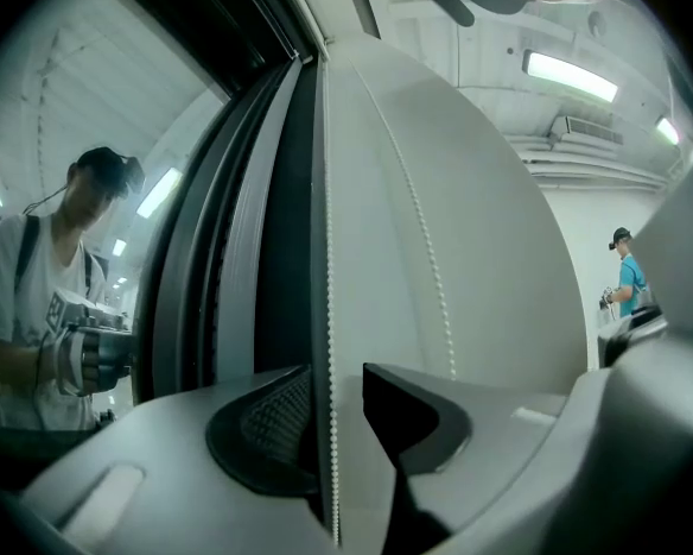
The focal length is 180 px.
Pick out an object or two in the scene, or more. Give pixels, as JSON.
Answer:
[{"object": "bead chain", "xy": [330, 264]}]

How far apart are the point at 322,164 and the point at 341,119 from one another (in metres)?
0.129

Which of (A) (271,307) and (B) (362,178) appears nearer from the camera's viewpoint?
(A) (271,307)

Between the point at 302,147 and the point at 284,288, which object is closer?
the point at 284,288

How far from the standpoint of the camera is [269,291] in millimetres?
127

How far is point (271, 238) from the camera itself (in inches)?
5.57

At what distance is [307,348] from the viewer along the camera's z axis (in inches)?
4.81

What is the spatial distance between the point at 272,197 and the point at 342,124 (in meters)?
0.181

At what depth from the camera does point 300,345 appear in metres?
0.122

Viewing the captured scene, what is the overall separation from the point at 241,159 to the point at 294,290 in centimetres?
12.4

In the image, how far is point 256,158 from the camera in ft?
0.423

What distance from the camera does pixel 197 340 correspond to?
86 millimetres

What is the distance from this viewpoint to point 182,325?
88mm

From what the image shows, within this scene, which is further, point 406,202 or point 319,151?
point 319,151

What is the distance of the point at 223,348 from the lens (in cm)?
8.6

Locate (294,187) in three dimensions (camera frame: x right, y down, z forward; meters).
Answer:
(-0.048, -0.085, 0.154)

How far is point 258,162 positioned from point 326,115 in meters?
0.202

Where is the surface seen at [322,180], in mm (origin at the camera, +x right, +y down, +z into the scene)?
(-25, -103, 174)
